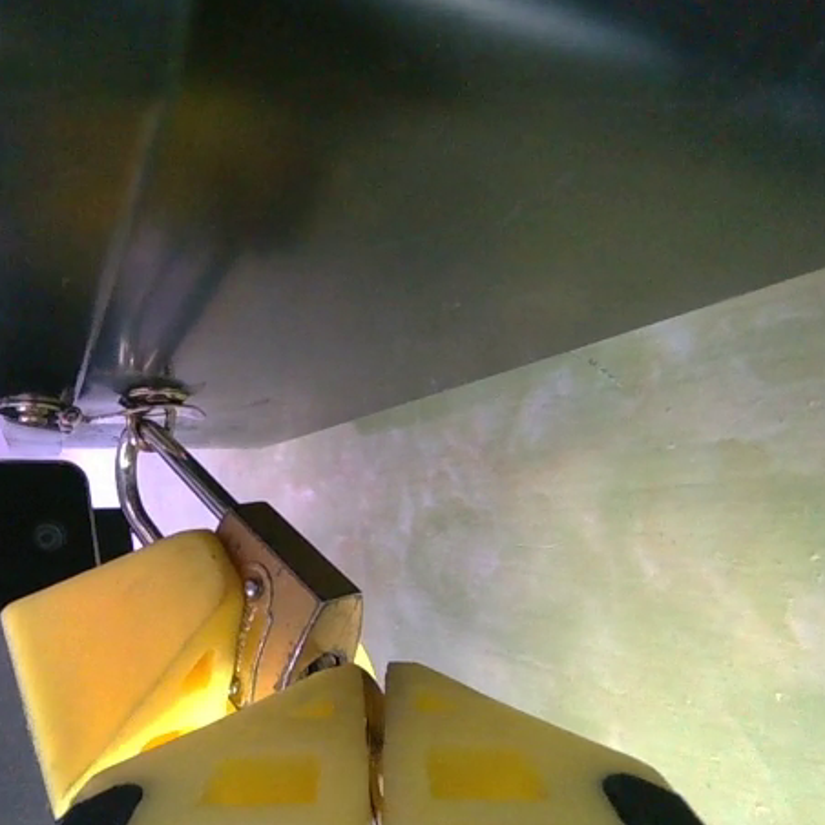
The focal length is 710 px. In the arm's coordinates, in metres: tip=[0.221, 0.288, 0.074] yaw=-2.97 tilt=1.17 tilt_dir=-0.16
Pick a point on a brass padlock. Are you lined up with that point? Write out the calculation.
Brass padlock: pixel (296, 597)
Going straight down, the gripper lands at: (709, 616)
Gap right in the image: about -0.010 m
Gap up in the image: about 0.012 m
Image right, in the arm's axes = (cos(yaw), sin(yaw)) = (cos(-2.97), sin(-2.97)) = (-0.985, -0.171)
Image up, in the arm's axes = (-sin(yaw), cos(yaw)) = (0.171, -0.985)
Move = gap right * image right + gap up * image up = -0.010 * (-0.985, -0.171) + 0.012 * (0.171, -0.985) = (0.012, -0.010) m
Goal = tip + move = (0.221, 0.288) + (0.012, -0.010) = (0.233, 0.278) m
Length of the move = sqrt(0.012^2 + (-0.010)^2) = 0.016 m
Lined up (within 0.02 m)? 0.016 < 0.02, so yes
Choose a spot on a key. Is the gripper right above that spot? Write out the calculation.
Key: pixel (375, 763)
Going straight down, the gripper lands at: (709, 616)
Gap right in the image: about 0.021 m (as if seen from straight overhead; perspective puts the point's pixel left of the landing spot)
Gap up in the image: about 0.006 m (as if seen from straight overhead; perspective puts the point's pixel below the landing spot)
Image right, in the arm's axes = (cos(yaw), sin(yaw)) = (cos(-2.97), sin(-2.97)) = (-0.985, -0.171)
Image up, in the arm's axes = (-sin(yaw), cos(yaw)) = (0.171, -0.985)
Move = gap right * image right + gap up * image up = 0.021 * (-0.985, -0.171) + 0.006 * (0.171, -0.985) = (-0.020, -0.010) m
Goal = tip + move = (0.221, 0.288) + (-0.020, -0.010) = (0.201, 0.278) m
Length of the move = sqrt((-0.020)^2 + (-0.010)^2) = 0.022 m
Lined up (within 0.02 m)? 0.022 >= 0.02, so no
